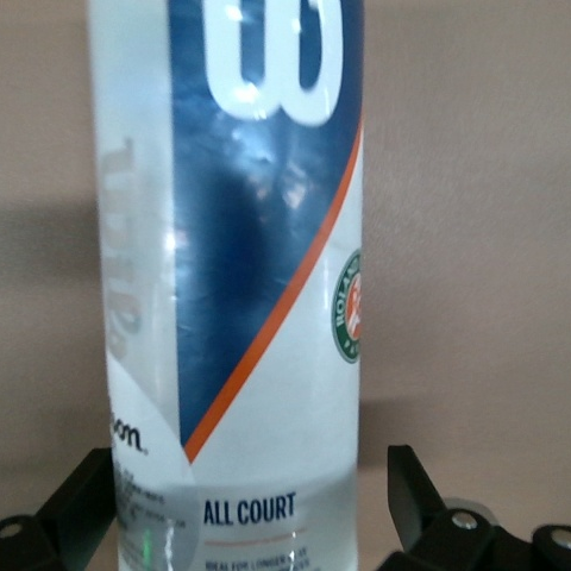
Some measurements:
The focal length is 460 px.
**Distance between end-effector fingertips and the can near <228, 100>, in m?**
0.120m.

